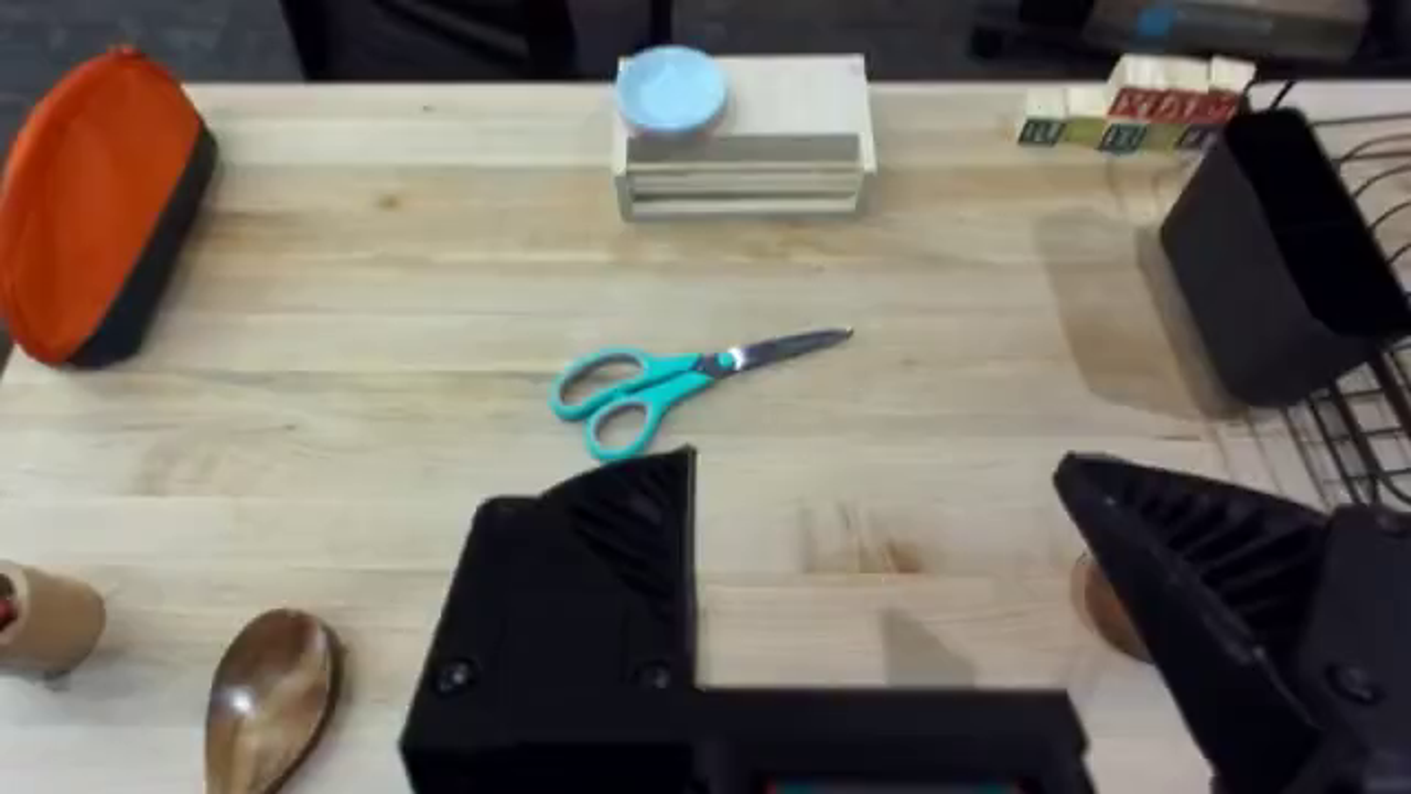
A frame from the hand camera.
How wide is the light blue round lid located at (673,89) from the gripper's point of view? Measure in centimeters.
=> 7.8cm.
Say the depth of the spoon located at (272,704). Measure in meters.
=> 0.446m.
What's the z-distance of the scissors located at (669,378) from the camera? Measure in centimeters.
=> 53.7cm.
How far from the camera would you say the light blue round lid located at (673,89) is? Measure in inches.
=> 22.5in.
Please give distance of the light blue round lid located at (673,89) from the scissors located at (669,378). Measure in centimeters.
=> 20.9cm.
